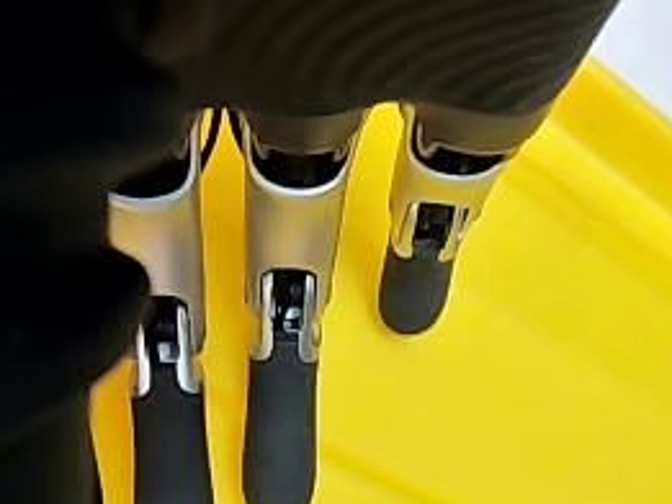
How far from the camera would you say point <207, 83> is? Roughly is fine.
~76 millimeters

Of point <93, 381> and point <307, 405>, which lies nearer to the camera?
point <93, 381>

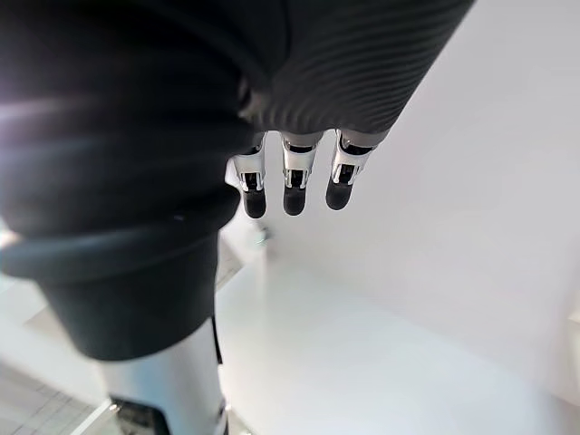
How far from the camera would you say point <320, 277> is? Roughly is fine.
~1135 millimeters

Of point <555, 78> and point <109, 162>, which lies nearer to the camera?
point <109, 162>

